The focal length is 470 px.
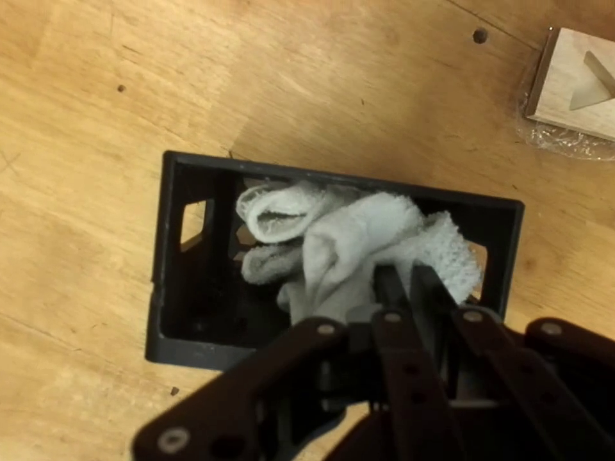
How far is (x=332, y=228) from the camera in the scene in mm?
173

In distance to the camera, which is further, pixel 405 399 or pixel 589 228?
pixel 589 228

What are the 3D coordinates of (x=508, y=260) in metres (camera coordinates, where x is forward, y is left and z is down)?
(0.180, -0.078, 0.012)

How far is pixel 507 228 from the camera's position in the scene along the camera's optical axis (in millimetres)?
180

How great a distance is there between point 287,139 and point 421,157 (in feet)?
0.284

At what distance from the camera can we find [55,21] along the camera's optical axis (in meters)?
0.287

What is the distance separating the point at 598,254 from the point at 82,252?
1.116ft

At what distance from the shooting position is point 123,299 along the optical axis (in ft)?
1.017

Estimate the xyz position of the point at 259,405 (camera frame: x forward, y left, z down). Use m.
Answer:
(0.094, 0.009, 0.035)

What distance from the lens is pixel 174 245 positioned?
0.185 meters

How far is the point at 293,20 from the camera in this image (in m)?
0.289

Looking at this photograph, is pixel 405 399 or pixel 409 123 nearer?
pixel 405 399

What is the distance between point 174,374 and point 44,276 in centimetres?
10.5

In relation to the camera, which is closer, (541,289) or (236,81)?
(236,81)

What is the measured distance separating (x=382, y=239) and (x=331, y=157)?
0.135 m

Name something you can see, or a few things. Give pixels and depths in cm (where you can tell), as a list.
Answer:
- black box (328, 178)
- white towel (352, 234): 17.2 cm

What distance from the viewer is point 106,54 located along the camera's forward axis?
29.0cm

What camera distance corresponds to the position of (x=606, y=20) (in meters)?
0.292
